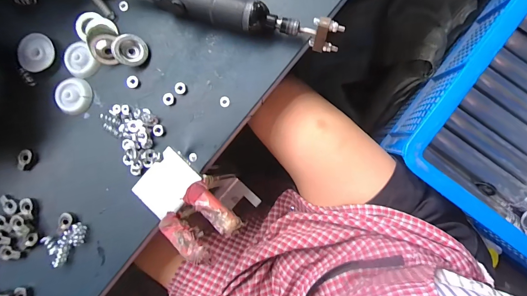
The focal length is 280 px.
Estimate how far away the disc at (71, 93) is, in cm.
36.4
